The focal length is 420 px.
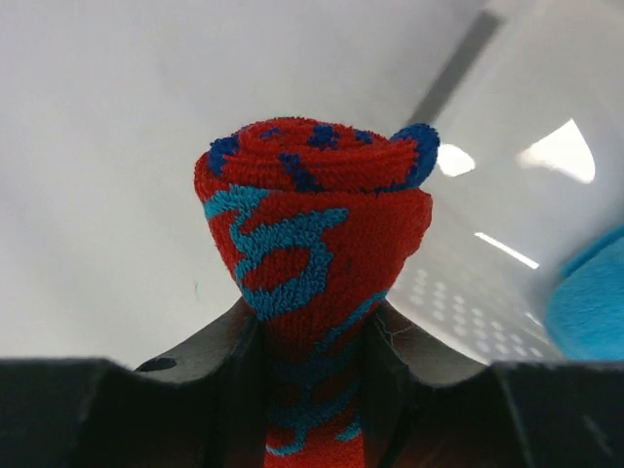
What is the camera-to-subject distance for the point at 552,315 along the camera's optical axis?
253 mm

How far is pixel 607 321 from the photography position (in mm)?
229

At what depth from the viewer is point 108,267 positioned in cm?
39.5

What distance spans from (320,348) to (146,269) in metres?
0.319

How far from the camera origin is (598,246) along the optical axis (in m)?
0.255

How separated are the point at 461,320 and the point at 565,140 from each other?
132mm

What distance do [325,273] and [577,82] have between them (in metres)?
0.251

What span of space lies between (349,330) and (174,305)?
1.025 ft

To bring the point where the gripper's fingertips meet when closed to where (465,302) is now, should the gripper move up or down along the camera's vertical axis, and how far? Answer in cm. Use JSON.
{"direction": "down", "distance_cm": 3.0}

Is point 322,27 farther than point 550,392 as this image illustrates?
Yes

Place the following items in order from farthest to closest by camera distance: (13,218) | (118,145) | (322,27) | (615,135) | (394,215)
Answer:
(13,218) > (118,145) > (322,27) > (615,135) > (394,215)

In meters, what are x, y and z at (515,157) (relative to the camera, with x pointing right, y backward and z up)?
(0.134, -0.274, 0.050)

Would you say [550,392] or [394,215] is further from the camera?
[394,215]

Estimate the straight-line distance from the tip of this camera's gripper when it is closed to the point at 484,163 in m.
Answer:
0.186

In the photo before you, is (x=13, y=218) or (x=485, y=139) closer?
(x=485, y=139)

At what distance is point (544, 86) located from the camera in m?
0.262

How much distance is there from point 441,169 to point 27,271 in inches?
16.18

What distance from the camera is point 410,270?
30.1 cm

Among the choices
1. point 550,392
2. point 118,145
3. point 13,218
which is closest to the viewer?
point 550,392

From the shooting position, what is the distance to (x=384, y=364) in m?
0.073

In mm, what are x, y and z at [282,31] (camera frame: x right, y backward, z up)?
(-22, -308, 148)

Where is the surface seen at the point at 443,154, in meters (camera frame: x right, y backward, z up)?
(0.090, -0.288, 0.054)

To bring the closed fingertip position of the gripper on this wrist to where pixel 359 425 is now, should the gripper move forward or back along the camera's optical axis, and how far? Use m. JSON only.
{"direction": "back", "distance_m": 0.037}

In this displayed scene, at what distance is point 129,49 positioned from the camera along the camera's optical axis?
348 millimetres

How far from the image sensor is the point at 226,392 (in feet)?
0.195

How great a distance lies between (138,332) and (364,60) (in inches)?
12.28

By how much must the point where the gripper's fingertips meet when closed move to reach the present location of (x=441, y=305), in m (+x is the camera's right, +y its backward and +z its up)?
(0.083, -0.122, -0.029)
